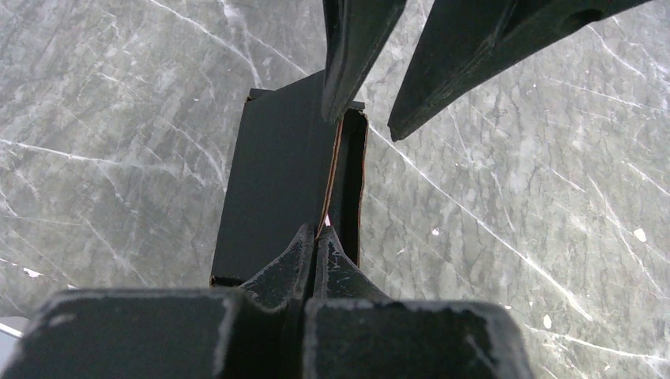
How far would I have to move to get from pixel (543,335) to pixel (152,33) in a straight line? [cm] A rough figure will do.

36

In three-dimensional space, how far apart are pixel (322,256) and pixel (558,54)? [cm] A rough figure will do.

32

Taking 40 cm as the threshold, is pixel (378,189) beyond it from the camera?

no

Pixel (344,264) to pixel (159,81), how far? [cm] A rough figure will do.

23

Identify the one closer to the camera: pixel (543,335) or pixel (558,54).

pixel (543,335)

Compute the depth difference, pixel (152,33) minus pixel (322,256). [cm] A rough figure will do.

16

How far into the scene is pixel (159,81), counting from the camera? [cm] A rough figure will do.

25

